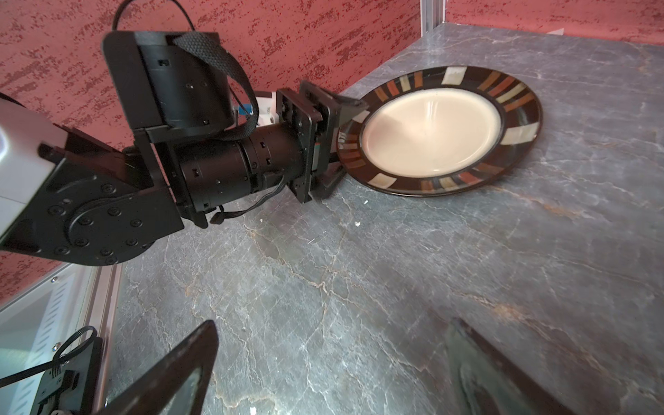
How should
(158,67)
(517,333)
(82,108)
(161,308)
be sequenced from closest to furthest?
(158,67)
(517,333)
(161,308)
(82,108)

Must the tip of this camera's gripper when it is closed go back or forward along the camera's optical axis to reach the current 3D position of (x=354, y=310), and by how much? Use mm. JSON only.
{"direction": "forward", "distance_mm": 116}

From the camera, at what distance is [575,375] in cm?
14.5

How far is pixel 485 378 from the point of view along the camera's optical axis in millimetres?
68

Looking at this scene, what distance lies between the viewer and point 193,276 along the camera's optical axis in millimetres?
299

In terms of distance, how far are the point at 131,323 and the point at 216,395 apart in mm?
166

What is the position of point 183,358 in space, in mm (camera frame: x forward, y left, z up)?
(75, 47, -48)

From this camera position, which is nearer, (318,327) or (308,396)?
(308,396)

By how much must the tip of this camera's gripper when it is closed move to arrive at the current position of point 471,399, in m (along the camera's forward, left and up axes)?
(-0.017, -0.049, -0.011)

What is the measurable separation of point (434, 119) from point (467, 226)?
14.4 cm

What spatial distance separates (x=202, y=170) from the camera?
0.18 m

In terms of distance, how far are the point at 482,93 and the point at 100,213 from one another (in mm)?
383

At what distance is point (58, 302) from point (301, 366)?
0.43m

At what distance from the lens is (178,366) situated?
0.240ft

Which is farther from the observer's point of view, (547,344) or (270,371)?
(270,371)

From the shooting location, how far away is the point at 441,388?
0.16m

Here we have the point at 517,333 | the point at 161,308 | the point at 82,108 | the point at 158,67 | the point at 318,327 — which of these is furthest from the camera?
the point at 82,108

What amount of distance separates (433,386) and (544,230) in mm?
150

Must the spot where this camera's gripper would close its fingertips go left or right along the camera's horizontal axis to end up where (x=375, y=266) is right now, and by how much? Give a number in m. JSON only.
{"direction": "right", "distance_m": 0.047}

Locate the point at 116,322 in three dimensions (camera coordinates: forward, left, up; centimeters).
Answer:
(29.8, 27.0, -14.5)

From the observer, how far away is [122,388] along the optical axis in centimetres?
24.2

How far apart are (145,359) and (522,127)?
45.7 cm

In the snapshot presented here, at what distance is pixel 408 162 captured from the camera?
0.27 meters

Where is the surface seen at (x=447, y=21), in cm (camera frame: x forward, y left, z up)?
(50.0, -25.7, 36.2)

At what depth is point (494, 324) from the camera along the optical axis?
17.2cm

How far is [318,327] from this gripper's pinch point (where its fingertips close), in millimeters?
131

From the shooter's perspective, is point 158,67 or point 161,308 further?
point 161,308
